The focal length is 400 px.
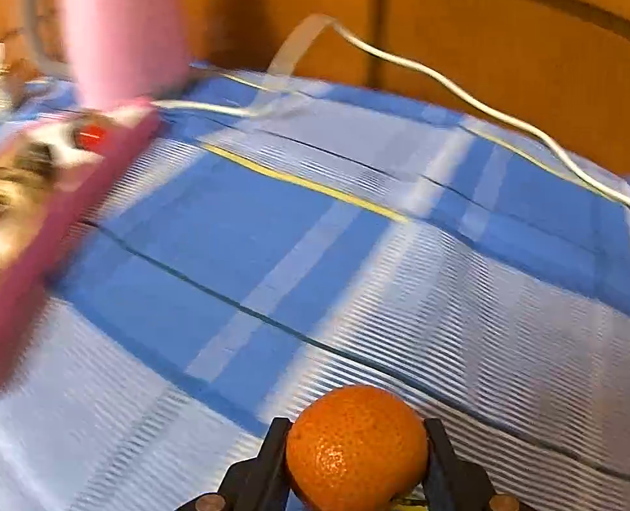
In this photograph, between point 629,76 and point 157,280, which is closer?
point 157,280

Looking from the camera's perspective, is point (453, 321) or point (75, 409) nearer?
point (75, 409)

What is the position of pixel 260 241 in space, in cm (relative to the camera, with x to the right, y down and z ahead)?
(-3.2, -0.9, 23.1)

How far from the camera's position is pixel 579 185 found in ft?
0.970

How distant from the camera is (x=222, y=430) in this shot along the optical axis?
0.476 ft

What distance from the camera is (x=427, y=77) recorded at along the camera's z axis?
40.2 cm

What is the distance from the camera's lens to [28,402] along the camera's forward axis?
146 mm

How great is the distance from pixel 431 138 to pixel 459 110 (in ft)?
0.338

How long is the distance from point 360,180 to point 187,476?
0.219 meters

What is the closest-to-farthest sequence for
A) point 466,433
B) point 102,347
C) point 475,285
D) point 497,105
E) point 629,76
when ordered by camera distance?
point 466,433
point 102,347
point 475,285
point 629,76
point 497,105

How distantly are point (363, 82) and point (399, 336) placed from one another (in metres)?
0.370

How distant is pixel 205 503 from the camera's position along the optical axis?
7.0 centimetres

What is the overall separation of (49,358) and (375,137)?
0.955 feet

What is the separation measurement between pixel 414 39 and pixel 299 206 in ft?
0.903

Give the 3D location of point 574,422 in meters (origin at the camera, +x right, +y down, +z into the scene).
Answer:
(0.119, 0.073, 0.142)

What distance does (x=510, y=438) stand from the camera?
14.0 centimetres

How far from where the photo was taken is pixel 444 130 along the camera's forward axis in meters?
0.341

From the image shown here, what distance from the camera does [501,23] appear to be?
1.075 feet

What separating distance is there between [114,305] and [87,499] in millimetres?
102

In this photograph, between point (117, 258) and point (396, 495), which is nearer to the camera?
point (396, 495)

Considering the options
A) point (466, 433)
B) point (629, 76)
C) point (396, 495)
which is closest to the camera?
point (396, 495)

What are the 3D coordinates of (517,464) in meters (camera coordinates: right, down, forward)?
(0.082, 0.084, 0.131)

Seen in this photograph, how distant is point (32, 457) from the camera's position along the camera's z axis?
126 mm
